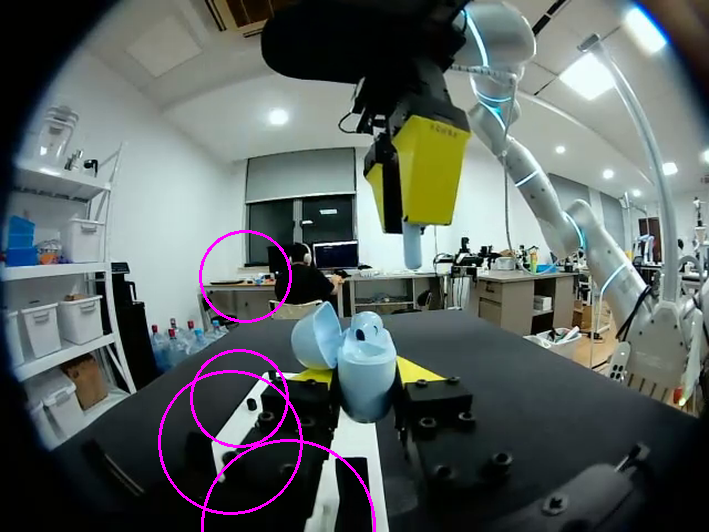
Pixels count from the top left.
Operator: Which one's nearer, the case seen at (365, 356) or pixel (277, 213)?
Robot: The case seen at (365, 356)
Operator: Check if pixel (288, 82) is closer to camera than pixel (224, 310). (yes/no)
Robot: Yes
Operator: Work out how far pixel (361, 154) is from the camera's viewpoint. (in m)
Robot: 2.91 m
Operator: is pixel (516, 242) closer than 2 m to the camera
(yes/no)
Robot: No
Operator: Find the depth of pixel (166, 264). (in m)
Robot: 1.62 m
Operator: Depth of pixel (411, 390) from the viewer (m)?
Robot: 0.08 m
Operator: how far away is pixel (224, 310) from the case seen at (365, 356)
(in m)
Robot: 3.10 m
